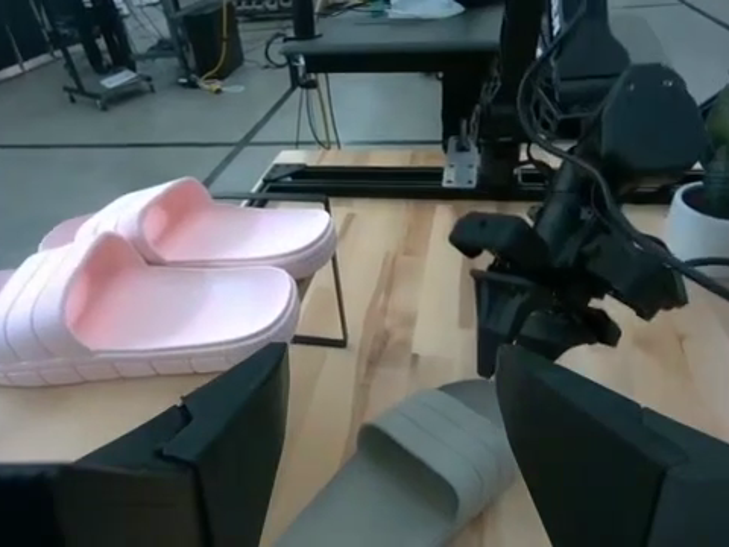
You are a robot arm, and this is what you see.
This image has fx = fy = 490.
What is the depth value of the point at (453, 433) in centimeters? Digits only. 36.2
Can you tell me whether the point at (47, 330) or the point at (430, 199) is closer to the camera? point at (47, 330)
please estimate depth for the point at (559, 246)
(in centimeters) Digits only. 36.1
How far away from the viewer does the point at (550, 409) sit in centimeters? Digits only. 8.3
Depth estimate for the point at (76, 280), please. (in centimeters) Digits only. 31.4
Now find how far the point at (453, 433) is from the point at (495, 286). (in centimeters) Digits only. 11.3
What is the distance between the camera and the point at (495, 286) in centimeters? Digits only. 36.9
